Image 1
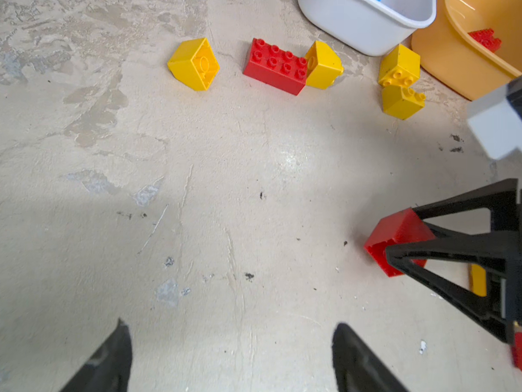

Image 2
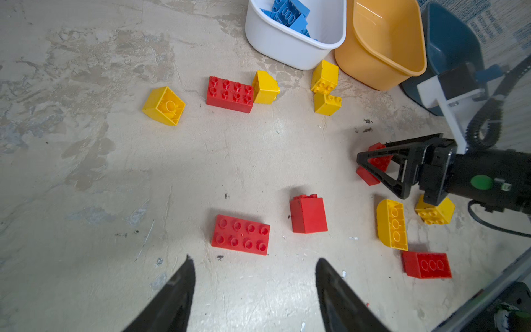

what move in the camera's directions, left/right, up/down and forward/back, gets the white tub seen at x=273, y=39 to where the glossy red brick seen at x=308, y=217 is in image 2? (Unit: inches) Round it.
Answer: 1 to the right / 9 down / 2 back
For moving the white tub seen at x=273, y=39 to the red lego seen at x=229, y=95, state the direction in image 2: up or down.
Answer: down
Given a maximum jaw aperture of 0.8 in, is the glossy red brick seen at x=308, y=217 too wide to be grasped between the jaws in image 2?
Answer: Yes.
